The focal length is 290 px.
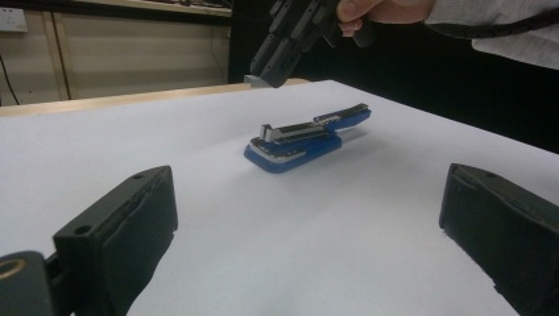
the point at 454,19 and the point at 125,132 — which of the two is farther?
the point at 125,132

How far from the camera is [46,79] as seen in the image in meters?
1.267

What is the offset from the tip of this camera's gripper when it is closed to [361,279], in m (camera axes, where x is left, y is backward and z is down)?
(-0.046, -0.079, 0.076)

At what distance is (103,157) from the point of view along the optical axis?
27.0cm

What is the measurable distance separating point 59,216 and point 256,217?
139mm

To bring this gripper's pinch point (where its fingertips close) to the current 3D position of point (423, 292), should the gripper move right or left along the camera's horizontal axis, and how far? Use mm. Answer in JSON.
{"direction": "right", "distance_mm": 87}

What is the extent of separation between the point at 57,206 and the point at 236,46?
156.4 centimetres

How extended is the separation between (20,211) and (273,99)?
0.388 meters

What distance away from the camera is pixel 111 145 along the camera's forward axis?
0.290m

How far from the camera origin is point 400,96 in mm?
922

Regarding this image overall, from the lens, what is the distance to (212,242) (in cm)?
19.9

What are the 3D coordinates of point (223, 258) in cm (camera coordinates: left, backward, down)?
(3.6, -18.9, 6.7)

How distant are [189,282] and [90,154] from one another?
17.8 cm

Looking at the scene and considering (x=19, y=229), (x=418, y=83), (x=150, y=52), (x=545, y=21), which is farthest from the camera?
(x=150, y=52)

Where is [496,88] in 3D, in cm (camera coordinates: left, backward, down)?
(-58.1, -75.3, -18.3)

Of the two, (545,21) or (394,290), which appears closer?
(394,290)

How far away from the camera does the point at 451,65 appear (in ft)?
2.656

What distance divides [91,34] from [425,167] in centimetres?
151.4

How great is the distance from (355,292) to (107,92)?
5.320 ft

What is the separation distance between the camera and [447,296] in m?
0.189

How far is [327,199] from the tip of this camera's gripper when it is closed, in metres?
0.163

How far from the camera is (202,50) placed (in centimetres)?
166.9

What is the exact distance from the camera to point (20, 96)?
4.066 ft

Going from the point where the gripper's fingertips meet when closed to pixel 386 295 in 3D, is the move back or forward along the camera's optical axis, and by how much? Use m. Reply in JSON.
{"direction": "forward", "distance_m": 0.071}

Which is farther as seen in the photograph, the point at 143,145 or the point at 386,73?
the point at 386,73

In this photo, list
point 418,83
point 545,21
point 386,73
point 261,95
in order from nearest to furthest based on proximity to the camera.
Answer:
1. point 545,21
2. point 261,95
3. point 418,83
4. point 386,73

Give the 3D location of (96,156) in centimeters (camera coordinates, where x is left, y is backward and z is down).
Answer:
(17.3, -27.0, -0.1)
